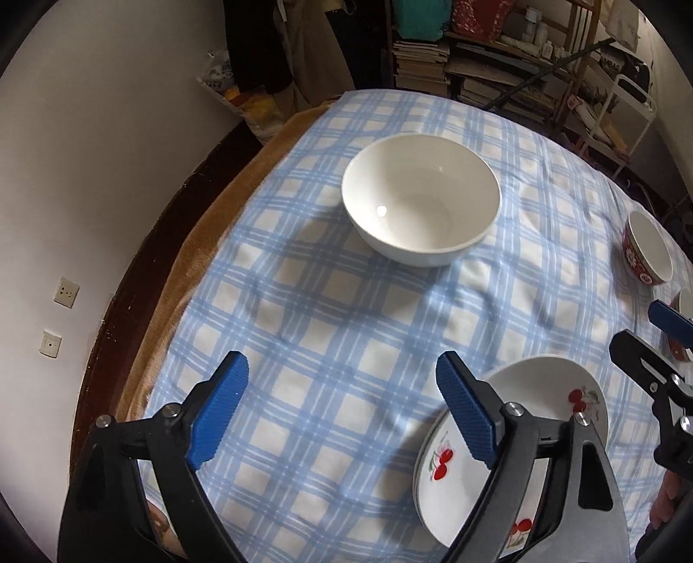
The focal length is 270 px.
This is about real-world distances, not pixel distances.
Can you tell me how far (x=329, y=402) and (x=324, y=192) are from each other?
22.3cm

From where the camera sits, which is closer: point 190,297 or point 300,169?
point 190,297

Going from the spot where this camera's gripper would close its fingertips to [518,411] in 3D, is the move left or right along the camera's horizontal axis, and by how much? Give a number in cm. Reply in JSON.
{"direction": "right", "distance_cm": 5.7}

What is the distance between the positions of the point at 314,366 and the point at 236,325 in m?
0.096

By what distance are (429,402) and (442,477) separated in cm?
6.9

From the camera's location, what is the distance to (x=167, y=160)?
750mm

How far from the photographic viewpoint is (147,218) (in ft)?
2.561

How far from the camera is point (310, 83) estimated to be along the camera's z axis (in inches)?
30.19

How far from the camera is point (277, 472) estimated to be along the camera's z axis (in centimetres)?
18.4

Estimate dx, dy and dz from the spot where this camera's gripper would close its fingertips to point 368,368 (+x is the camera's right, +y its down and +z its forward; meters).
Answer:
(0.021, 0.036, 0.081)

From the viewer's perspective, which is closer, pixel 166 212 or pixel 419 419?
pixel 419 419

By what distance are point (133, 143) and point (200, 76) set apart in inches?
12.49

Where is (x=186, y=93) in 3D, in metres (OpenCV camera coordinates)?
(-0.559, -0.676, 0.654)

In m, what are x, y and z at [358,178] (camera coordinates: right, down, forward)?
(0.014, -0.093, 0.227)

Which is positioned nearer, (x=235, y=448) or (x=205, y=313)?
(x=235, y=448)

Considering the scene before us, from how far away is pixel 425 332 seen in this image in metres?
0.213

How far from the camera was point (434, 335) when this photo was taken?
21.0 cm

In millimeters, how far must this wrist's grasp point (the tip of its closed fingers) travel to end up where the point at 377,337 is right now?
94

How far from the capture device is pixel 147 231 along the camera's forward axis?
0.803m

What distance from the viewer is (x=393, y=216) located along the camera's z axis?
0.851 feet

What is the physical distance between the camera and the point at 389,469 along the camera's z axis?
0.582ft

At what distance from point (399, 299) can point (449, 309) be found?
4.5 centimetres

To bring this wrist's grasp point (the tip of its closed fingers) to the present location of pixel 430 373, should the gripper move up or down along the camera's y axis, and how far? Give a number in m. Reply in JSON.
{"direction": "down", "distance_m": 0.039}

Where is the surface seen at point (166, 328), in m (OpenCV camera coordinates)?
(-0.218, 0.057, 0.276)

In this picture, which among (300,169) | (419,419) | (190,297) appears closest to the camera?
(419,419)

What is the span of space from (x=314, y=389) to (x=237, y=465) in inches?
4.21

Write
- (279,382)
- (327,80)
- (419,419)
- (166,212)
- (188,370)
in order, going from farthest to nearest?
(166,212)
(327,80)
(188,370)
(279,382)
(419,419)
